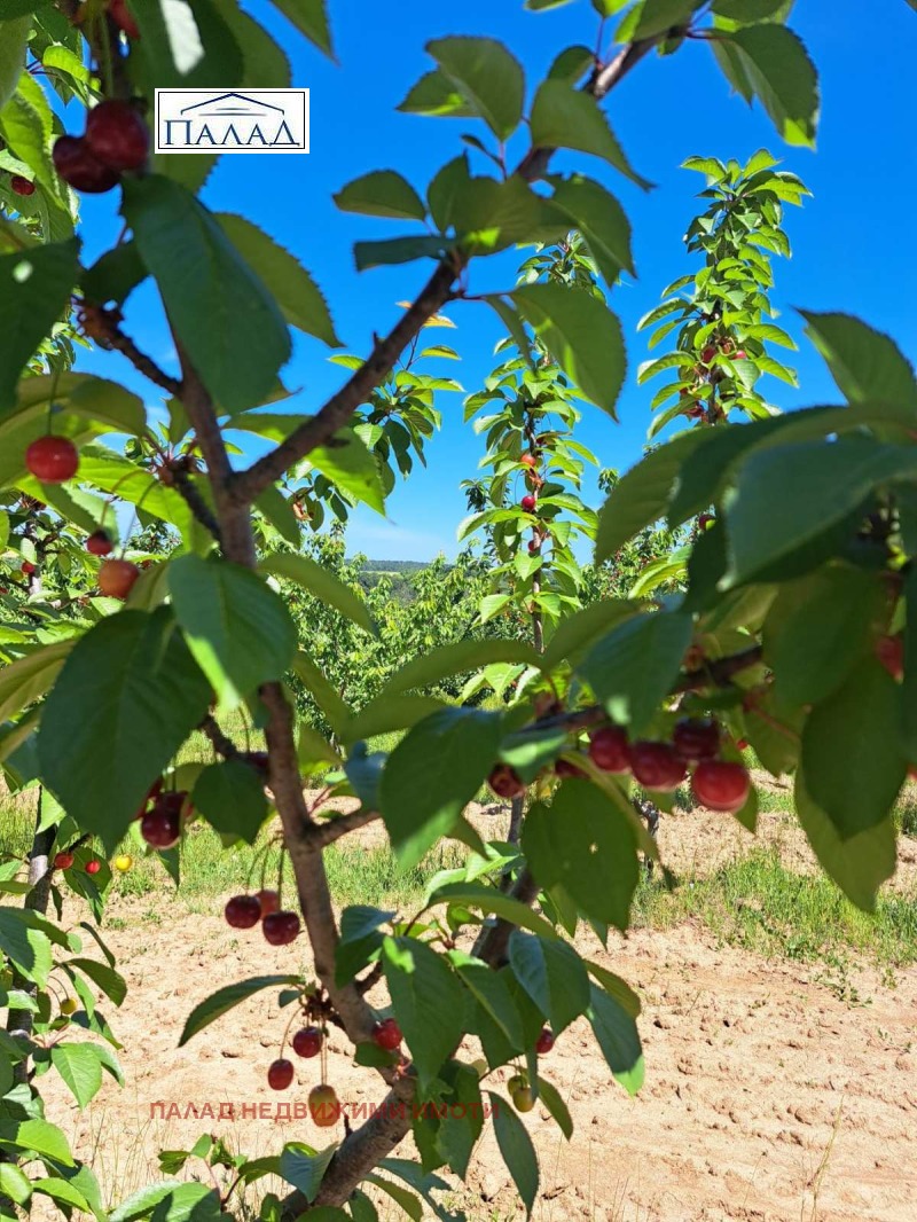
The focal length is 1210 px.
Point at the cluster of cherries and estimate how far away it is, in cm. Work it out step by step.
Location: (655, 764)
Edges: (498, 764), (747, 769)
Size in pixels = sqrt((747 - 498)^2 + (769 - 764)^2) = 249 px
Actual size ≈ 10.7 cm
Distance = focal length * actual size / size in pixels = 1210 * 10.7 / 249 = 52.0 cm
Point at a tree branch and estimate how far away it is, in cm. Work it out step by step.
Location: (407, 320)
Edges: (245, 503), (660, 34)
Size in pixels = sqrt((660 - 245)^2 + (503 - 34)^2) = 626 px
Actual size ≈ 26.4 cm
Distance = focal length * actual size / size in pixels = 1210 * 26.4 / 626 = 51.0 cm
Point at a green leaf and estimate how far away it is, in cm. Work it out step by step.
Location: (119, 718)
Edges: (77, 822), (163, 608)
Size in pixels = sqrt((163 - 77)^2 + (822 - 608)^2) = 231 px
Actual size ≈ 9.0 cm
Distance = focal length * actual size / size in pixels = 1210 * 9.0 / 231 = 47.1 cm
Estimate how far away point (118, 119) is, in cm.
49.2
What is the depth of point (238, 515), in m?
0.514
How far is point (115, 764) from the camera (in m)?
0.465
